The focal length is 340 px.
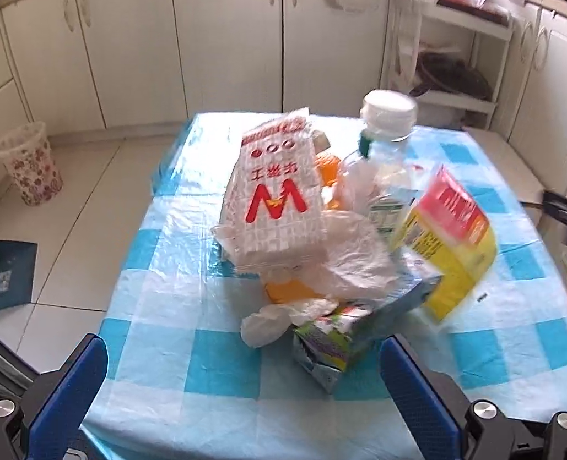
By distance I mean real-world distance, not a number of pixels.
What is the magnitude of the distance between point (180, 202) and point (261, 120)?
0.22 meters

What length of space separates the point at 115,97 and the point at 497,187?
1.29m

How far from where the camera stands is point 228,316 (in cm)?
27.8

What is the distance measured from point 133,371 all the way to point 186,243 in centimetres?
14.3

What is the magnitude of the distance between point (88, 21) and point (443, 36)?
127.2 centimetres

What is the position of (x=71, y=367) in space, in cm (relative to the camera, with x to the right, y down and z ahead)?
(-6.0, 4.0, 7.8)

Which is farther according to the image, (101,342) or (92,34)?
(92,34)

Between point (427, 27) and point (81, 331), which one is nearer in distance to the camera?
point (81, 331)

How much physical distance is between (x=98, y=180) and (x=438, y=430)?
4.200 ft

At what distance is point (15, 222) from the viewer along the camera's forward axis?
0.94m

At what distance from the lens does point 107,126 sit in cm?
123.1

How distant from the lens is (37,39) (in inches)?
35.25

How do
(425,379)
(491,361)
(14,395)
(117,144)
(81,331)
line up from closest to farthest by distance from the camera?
(425,379)
(491,361)
(14,395)
(81,331)
(117,144)

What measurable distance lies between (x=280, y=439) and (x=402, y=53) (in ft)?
3.65

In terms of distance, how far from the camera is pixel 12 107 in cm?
99.3

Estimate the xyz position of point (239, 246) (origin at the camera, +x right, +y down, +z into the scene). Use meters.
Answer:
(-0.033, 0.013, 0.259)

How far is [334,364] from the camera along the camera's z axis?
0.719ft

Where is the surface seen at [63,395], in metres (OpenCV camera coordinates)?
(-0.057, 0.044, 0.068)

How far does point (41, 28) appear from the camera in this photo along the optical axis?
2.853 feet

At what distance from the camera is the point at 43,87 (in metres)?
1.04

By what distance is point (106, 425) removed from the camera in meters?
0.19

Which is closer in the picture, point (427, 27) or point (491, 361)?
point (491, 361)

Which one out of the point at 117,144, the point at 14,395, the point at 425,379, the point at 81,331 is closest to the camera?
the point at 425,379
